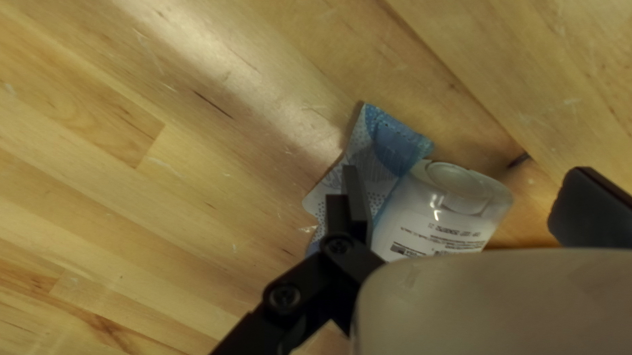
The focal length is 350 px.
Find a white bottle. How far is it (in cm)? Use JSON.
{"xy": [448, 203], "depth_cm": 15.0}
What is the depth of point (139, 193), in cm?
19.2
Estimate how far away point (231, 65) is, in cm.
15.1
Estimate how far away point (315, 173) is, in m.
0.181
